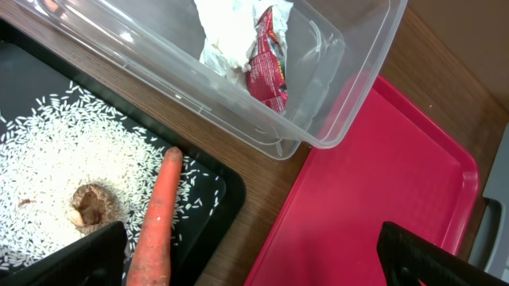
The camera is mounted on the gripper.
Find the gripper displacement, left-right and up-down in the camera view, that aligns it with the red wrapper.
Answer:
right 1.1 cm, up 1.7 cm
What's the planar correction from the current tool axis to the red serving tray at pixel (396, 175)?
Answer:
right 20.4 cm, down 13.2 cm
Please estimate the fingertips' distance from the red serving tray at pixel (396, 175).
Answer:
roughly 34.3 cm
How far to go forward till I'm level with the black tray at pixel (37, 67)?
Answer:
roughly 16.4 cm
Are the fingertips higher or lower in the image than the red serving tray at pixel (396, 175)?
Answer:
lower
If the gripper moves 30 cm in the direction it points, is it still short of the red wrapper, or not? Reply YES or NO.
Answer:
NO
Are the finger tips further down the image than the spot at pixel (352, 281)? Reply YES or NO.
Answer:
NO
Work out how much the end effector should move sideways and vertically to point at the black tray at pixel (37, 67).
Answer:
left 19.4 cm, up 3.3 cm
